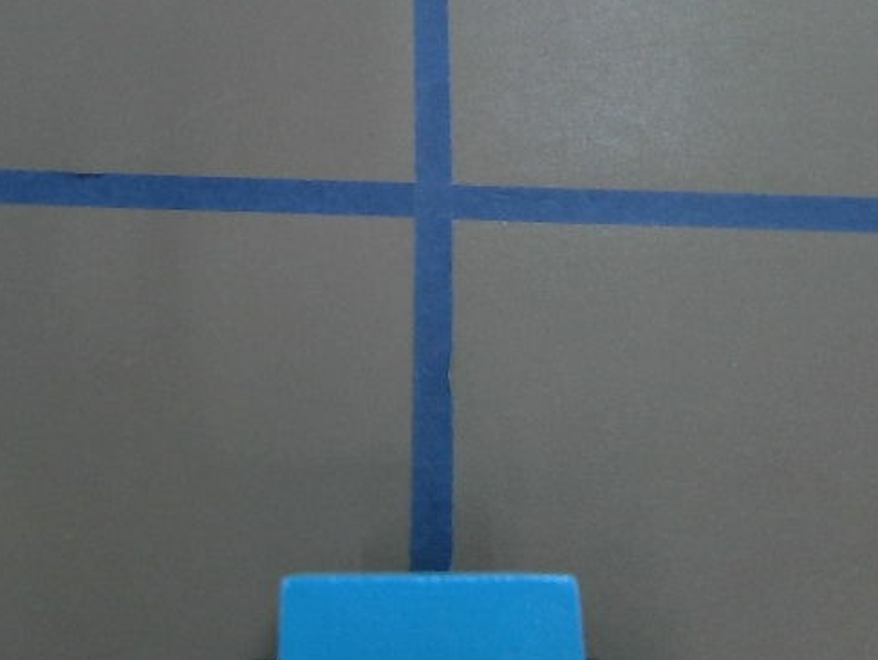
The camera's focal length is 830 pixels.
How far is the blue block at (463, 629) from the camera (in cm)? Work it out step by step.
Real span ≈ 5.1 cm
Endpoints: (280, 629), (580, 629)
Apparent span = 580 - 280 = 300 px
Depth = focal length × real span / apparent span = 830 × 5.1 / 300 = 14.1 cm
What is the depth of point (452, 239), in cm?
21.7
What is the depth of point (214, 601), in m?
0.189
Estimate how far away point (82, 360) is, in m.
0.208
